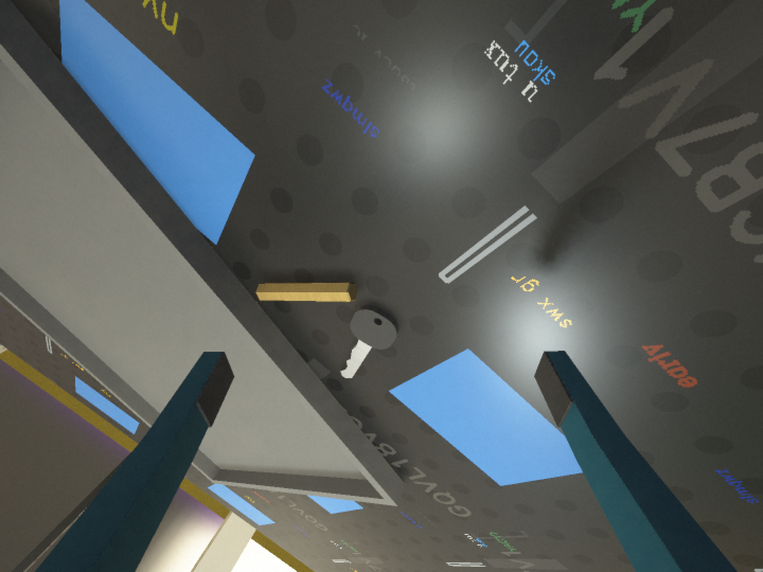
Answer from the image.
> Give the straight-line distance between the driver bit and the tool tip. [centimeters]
approx. 6.1 cm
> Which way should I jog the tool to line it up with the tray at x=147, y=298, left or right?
left
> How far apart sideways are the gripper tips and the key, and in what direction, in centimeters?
0.6 cm left
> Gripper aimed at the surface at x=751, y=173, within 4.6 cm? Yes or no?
no
